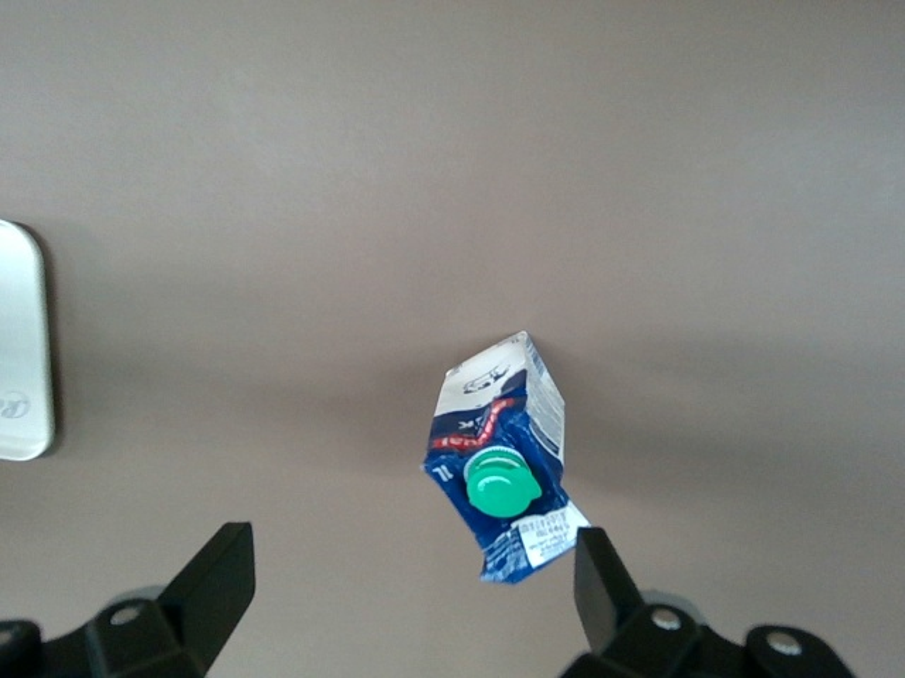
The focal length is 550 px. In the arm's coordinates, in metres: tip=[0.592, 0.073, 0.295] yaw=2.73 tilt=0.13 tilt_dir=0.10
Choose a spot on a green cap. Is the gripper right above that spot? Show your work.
Green cap: pixel (501, 483)
Spot straight below the gripper: (477, 356)
Gap right in the picture ≈ 0.022 m
Gap up in the picture ≈ -0.024 m
Picture right, in the arm's axes = (cos(yaw), sin(yaw)) = (cos(2.73), sin(2.73)) = (-0.916, 0.400)
Picture up, in the arm's axes = (-sin(yaw), cos(yaw)) = (-0.400, -0.916)
Move = gap right × picture right + gap up × picture up = 0.022 × (-0.916, 0.400) + (-0.024) × (-0.400, -0.916) = (-0.011, 0.031) m
Target = tip + move = (0.592, 0.073) + (-0.011, 0.031) = (0.581, 0.104) m
Length of the move = √((-0.011)² + 0.031²) = 0.033 m
Lined up (within 0.02 m)? 0.033 ≥ 0.02, so no
